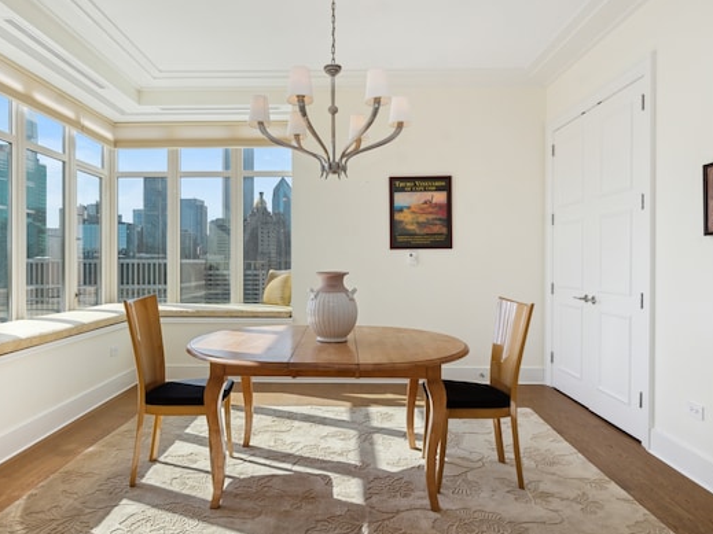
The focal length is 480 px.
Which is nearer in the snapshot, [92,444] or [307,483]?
[307,483]

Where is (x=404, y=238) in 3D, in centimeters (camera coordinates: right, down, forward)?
(44, -27, 449)

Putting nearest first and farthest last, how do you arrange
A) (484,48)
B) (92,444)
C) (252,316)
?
(92,444) < (484,48) < (252,316)

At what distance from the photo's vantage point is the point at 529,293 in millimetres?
4520

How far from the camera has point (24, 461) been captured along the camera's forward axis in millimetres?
2661

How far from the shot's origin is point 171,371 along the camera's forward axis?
460 centimetres

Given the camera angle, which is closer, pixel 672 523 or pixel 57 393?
pixel 672 523

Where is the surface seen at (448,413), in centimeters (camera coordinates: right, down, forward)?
(44, 70, 231)

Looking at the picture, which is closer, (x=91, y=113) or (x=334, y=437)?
(x=334, y=437)

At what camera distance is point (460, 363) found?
14.9 ft

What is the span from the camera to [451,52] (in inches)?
154

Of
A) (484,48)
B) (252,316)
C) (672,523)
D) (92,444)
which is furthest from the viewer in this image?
(252,316)

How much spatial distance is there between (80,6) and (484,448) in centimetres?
377

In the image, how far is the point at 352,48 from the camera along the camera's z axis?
148 inches

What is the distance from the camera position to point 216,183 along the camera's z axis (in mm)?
5083

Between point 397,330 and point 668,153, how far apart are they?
188cm

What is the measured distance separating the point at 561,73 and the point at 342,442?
3.53 meters

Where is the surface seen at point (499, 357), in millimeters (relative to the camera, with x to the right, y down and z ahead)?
(770, 491, 2637)

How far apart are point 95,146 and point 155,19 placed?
1944 millimetres

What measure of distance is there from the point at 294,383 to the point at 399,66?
2968 millimetres

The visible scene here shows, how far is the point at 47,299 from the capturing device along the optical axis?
13.0 feet

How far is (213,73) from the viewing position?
4160 millimetres

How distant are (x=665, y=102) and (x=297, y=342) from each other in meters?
2.54
